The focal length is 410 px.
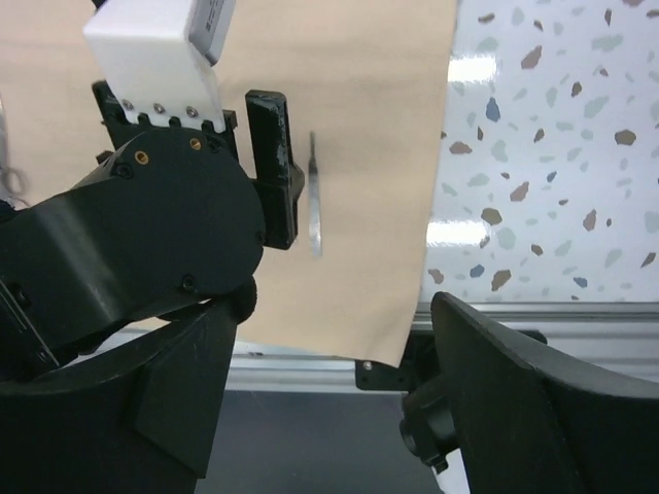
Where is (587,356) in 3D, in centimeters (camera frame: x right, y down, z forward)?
(26.4, 10.9, 42.3)

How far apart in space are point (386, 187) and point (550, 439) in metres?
0.342

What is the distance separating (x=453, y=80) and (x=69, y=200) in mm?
345

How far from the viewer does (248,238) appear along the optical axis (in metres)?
0.145

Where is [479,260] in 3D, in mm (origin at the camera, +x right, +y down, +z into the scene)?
(143, 8, 409)

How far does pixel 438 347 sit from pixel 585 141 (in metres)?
0.330

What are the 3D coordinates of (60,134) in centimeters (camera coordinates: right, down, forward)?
(-28.2, -12.1, 40.6)

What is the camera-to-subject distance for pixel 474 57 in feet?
1.179

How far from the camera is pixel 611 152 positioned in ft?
1.217

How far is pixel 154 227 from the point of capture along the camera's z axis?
121 mm

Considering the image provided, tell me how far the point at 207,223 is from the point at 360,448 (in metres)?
0.425

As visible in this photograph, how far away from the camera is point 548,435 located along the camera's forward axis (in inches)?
2.67

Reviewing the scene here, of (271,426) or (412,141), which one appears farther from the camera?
(271,426)

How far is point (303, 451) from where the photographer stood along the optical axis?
1.593 feet

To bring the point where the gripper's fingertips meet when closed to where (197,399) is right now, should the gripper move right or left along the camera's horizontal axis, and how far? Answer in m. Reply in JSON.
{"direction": "left", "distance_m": 0.036}

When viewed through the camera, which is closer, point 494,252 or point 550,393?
point 550,393

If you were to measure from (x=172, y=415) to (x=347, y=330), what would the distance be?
0.351 m

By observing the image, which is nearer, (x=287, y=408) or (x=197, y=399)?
(x=197, y=399)

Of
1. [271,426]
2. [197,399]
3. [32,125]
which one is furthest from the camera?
[271,426]

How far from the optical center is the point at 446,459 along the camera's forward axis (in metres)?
0.285

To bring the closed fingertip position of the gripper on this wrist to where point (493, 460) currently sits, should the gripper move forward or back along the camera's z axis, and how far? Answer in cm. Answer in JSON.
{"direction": "back", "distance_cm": 5.8}

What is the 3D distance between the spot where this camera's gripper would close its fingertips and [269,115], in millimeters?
121

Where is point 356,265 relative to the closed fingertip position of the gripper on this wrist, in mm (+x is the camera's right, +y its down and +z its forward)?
(21, -6, 269)

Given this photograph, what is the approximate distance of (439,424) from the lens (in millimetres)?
297

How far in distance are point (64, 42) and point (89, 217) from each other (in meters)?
0.386

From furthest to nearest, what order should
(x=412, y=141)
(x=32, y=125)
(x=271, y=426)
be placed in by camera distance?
(x=271, y=426) → (x=32, y=125) → (x=412, y=141)

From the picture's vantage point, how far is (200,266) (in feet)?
0.427
